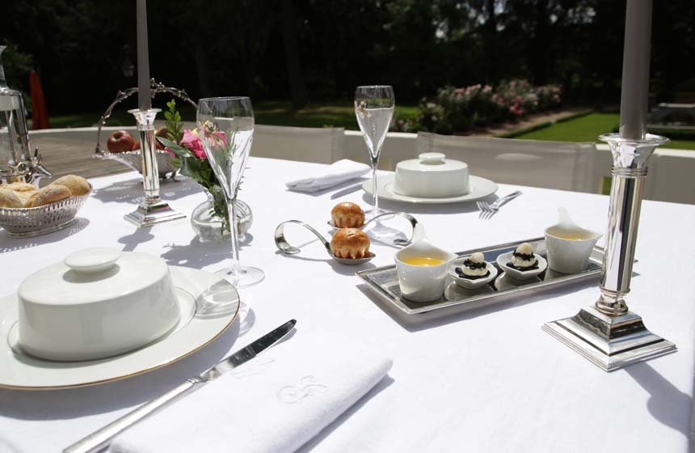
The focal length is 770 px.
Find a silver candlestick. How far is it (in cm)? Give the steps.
Pixel: (611, 308)
Edges: (604, 370), (632, 140)
Span in pixels = sqrt((632 - 604)^2 + (370 - 140)^2) = 232 px
Actual span ≈ 24.9 cm
Distance from the camera = focal length * actual span / span in pixels = 770 * 24.9 / 232 = 82.6 cm
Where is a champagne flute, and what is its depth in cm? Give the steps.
Pixel: (229, 164)
Edges: (222, 98), (242, 285)
Span in pixels = sqrt((242 - 222)^2 + (285 - 98)^2) = 188 px
Actual span ≈ 24.2 cm
Distance from the camera = focal length * actual span / span in pixels = 770 * 24.2 / 188 = 99.1 cm
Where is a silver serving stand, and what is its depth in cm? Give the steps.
Pixel: (478, 296)
Edges: (381, 298), (599, 267)
Span in pixels = sqrt((599 - 381)^2 + (298 - 267)^2) = 220 px
Actual span ≈ 27.8 cm
Distance from the camera = focal length * actual span / span in pixels = 770 * 27.8 / 220 = 97.3 cm
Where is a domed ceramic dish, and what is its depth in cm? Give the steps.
Pixel: (96, 306)
Edges: (18, 322), (172, 290)
Span in pixels = sqrt((172 - 18)^2 + (322 - 290)^2) = 157 px
Actual span ≈ 16.4 cm
Distance from the camera = focal length * actual span / span in pixels = 770 * 16.4 / 157 = 80.4 cm
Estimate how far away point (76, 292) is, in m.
0.790
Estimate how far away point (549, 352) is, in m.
0.840
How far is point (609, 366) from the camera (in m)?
0.804
